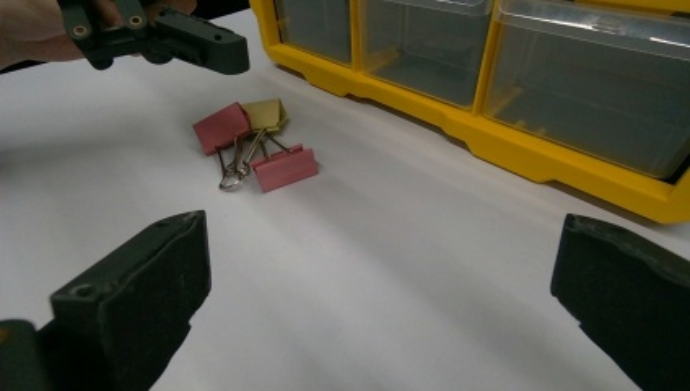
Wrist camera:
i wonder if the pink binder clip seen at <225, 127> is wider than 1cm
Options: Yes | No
Yes
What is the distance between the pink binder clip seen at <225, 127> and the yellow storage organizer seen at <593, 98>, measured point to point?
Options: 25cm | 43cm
25cm
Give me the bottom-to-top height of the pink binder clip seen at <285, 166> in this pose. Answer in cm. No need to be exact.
2cm
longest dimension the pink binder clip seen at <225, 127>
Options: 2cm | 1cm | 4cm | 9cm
4cm
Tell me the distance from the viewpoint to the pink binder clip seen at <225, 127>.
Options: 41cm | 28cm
28cm
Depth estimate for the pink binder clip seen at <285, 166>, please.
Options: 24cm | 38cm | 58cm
24cm
